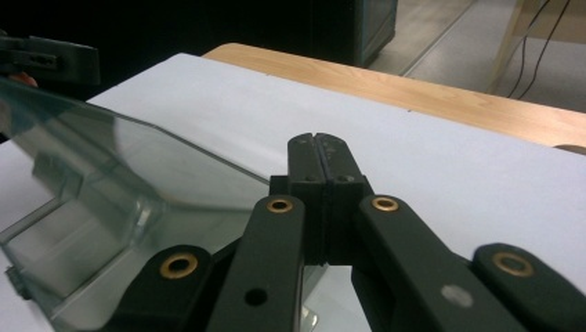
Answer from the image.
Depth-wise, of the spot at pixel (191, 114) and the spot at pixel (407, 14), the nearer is the spot at pixel (191, 114).
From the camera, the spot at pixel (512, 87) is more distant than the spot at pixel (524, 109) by 1.118 meters.
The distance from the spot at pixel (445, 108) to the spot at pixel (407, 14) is 2.478 meters.
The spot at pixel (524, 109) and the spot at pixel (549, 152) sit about 0.100 meters from each other.
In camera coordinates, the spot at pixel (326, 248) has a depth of 0.088 meters.
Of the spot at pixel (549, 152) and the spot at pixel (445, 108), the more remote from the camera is the spot at pixel (445, 108).
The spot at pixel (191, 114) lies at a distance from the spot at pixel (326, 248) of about 0.324 meters.
